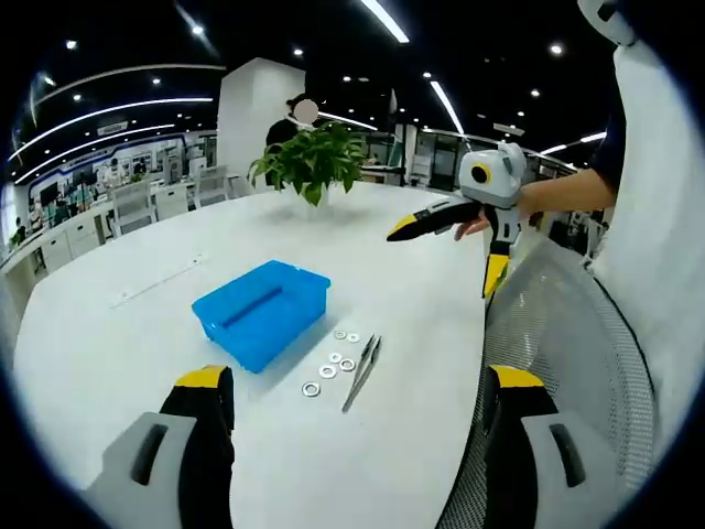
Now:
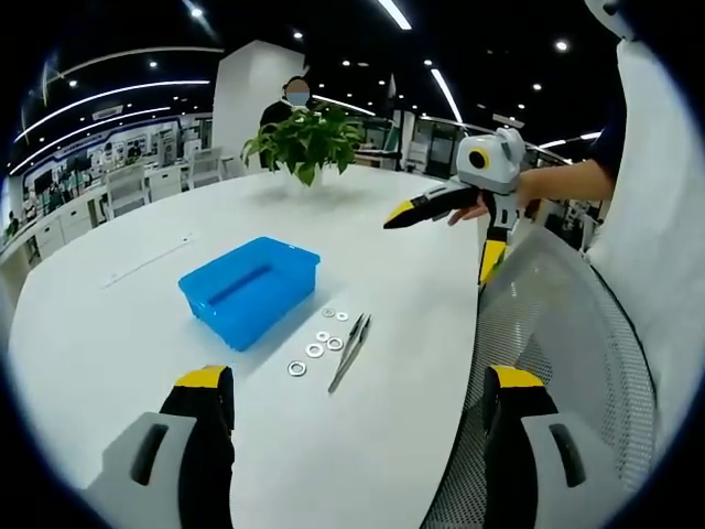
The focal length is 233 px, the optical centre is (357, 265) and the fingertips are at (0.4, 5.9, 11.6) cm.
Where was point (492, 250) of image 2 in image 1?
[496, 264]
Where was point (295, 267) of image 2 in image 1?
[306, 290]
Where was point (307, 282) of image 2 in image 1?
[318, 305]
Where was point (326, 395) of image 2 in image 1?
[340, 413]
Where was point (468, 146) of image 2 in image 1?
[470, 161]
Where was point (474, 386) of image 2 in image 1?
[482, 399]
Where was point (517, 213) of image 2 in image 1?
[518, 226]
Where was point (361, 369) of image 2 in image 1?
[373, 388]
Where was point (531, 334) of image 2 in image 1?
[537, 347]
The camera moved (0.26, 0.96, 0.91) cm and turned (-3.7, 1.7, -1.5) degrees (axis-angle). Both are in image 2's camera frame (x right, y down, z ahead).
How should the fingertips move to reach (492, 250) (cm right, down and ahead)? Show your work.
Same point in image 1: (496, 264)
Lens distortion: too large to triangulate
Estimated depth ≈ 22.3 cm
Right of the camera ≈ 14.8 cm
Down from the camera ≈ -1.6 cm
From the fingertips = (right, down, depth) - fingertips = (14.8, -1.6, 22.3) - (0.4, 5.9, 11.6) = (14.4, -7.5, 10.7) cm
Would the fingertips close on that exact spot? no
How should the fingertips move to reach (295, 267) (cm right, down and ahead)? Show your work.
Same point in image 1: (306, 290)
Lens distortion: small
Corrected for the turn = (306, 290) rotated by (3.7, -1.7, 1.5) degrees = (299, 274)
Shift in y = 274 - 267 = 7 px, too small to triangulate
Estimated depth ≈ 34.1 cm
Right of the camera = (x - centre x) * depth / focal length = (295 - 357) * 34.1 / 233 = -9.1 cm
Down from the camera = (y - centre y) * depth / focal length = (267 - 265) * 34.1 / 233 = 0.3 cm
From the fingertips = (right, down, depth) - fingertips = (-9.1, 0.3, 34.1) - (0.4, 5.9, 11.6) = (-9.5, -5.6, 22.5) cm
Would the fingertips close on that exact spot? no
